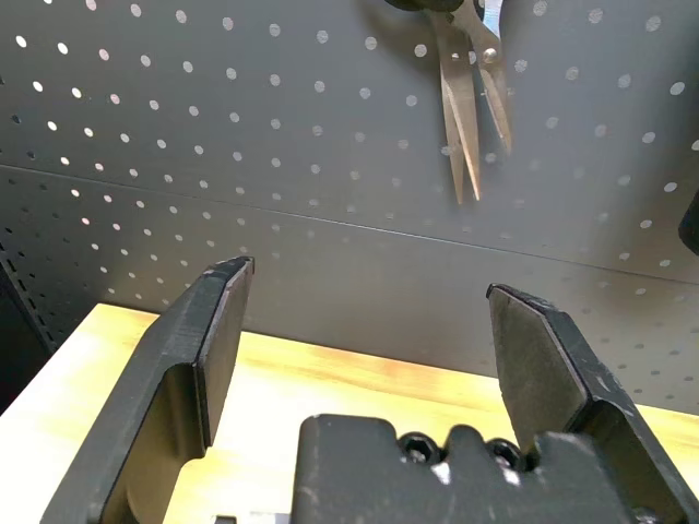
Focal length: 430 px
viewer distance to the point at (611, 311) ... 0.289 m
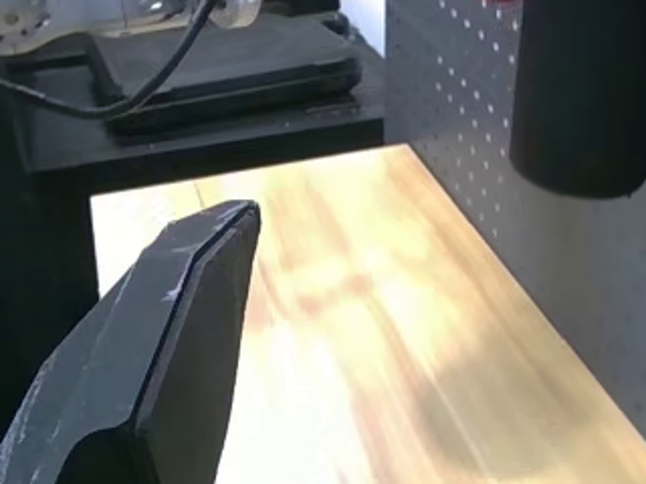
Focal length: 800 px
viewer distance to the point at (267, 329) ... 0.574 m
